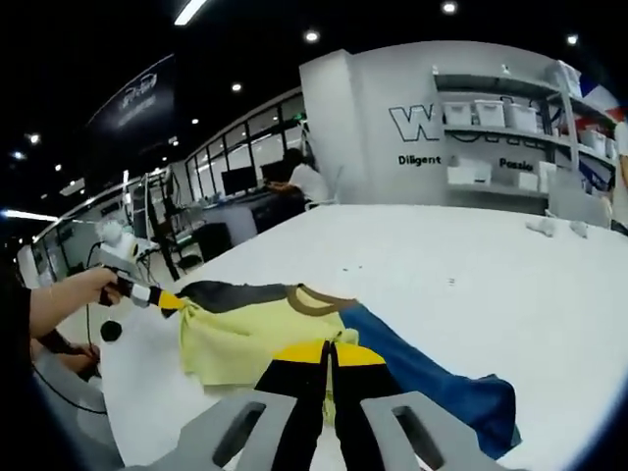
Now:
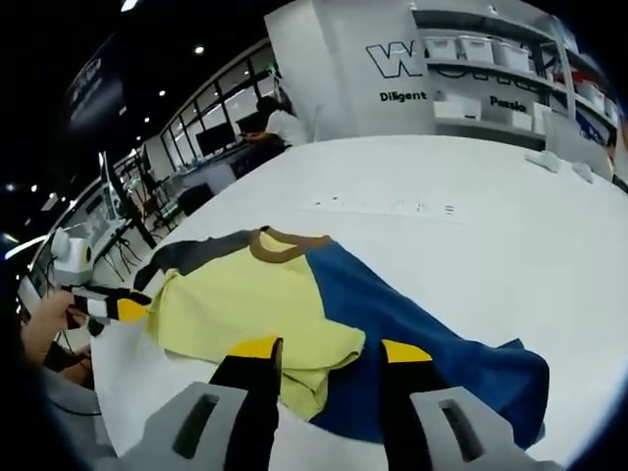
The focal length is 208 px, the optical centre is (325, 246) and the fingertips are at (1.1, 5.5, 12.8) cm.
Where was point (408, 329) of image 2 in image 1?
[412, 367]
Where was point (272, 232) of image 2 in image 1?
[307, 289]
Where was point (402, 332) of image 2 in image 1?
[408, 369]
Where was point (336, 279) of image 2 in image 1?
[363, 332]
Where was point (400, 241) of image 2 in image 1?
[414, 306]
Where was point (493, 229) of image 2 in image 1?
[489, 294]
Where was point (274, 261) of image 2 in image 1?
[310, 314]
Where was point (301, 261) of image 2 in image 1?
[335, 316]
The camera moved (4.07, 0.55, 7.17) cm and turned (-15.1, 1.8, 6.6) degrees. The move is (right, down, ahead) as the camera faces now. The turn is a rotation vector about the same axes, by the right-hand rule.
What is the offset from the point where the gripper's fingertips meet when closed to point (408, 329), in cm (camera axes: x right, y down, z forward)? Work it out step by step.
Same point in image 1: (412, 367)
Lens distortion: too large to triangulate
Depth by eye: about 15.2 cm
Right of the camera: about 6.9 cm
Down from the camera: about 6.8 cm
From the fingertips = (right, down, depth) - fingertips = (6.9, 6.8, 15.2) - (1.1, 5.5, 12.8) = (5.8, 1.3, 2.4) cm
Between the fingers? no
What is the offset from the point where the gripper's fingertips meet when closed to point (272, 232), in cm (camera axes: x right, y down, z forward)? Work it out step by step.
Same point in image 1: (307, 289)
Lens distortion: small
With the camera's turn undone = (307, 289) rotated by (15.1, -1.8, -6.6) degrees = (303, 236)
Parallax in x = 303 - 272 = 31 px
Pixels from centre = 303 - 325 = -22 px
Depth = (focal length * move right - pixels from centre * move ahead) / parallax = (208 * 4.07 - (-22) * 7.17) / 31 = (846.56 - (-157.74)) / 31 = 1004.3 / 31 = 32.4 cm
Right of the camera: about -8.5 cm
Down from the camera: about -2.3 cm
From the fingertips = (right, down, depth) - fingertips = (-8.5, -2.3, 32.4) - (1.1, 5.5, 12.8) = (-9.6, -7.8, 19.6) cm
Between the fingers? no
